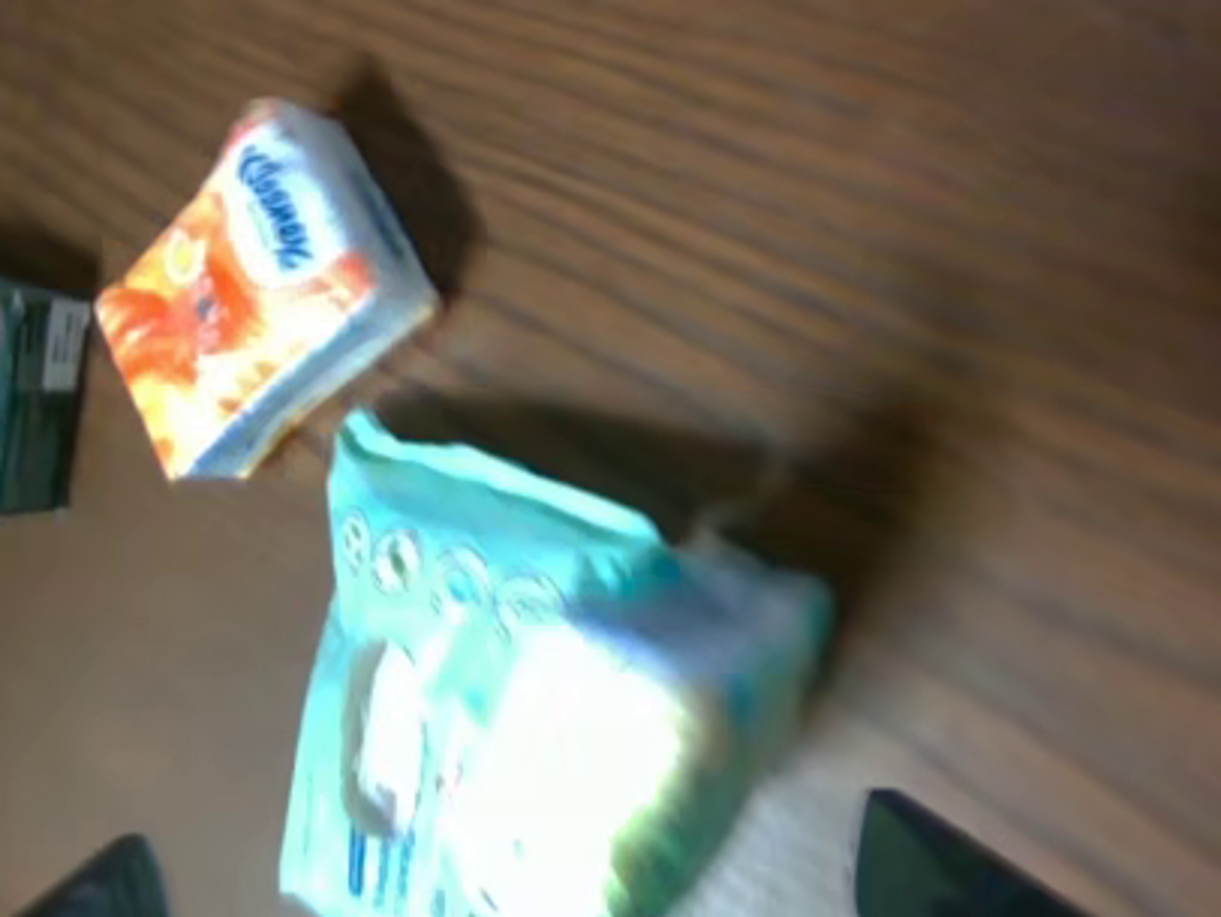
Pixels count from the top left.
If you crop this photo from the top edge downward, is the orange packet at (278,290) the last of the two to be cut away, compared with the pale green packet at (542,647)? no
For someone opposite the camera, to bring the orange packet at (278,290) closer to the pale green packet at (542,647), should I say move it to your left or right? left
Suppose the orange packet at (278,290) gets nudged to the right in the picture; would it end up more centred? yes
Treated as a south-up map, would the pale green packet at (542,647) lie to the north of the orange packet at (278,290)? yes
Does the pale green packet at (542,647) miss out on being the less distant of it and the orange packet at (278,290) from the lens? no
